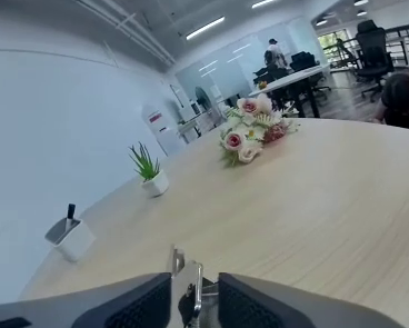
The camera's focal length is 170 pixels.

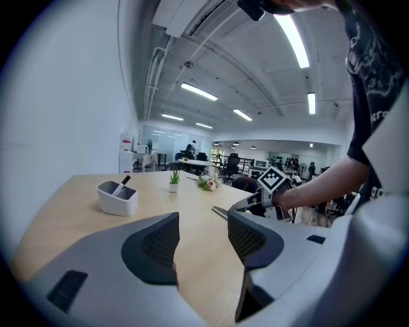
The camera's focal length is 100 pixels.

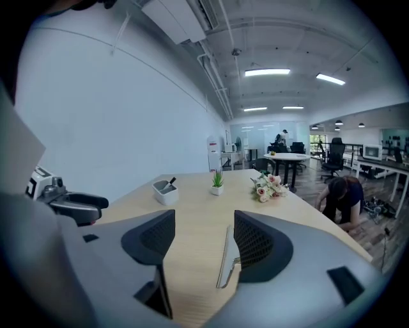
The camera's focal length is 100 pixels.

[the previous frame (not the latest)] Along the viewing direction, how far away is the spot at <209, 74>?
Maybe 2.55 meters.

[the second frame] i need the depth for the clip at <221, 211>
It's 0.36 meters away.

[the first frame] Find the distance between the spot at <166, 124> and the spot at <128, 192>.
Somewhere around 2.07 meters.

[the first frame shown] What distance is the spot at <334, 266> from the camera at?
About 0.09 meters from the camera.

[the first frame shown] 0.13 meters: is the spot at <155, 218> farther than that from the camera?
yes

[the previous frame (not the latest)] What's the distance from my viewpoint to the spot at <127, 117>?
2.14 meters from the camera.

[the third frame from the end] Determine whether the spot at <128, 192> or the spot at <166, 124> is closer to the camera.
Closer: the spot at <128, 192>

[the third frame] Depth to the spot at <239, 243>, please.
Looks like 0.08 meters.

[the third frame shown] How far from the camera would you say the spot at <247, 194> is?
Depth: 0.46 meters.

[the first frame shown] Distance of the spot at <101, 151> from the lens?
Somewhere near 1.31 meters.

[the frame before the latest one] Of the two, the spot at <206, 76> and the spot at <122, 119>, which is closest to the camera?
That's the spot at <122, 119>.

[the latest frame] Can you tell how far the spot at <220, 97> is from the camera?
3.00 meters, roughly.

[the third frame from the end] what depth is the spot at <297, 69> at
I'd estimate 3.23 meters.

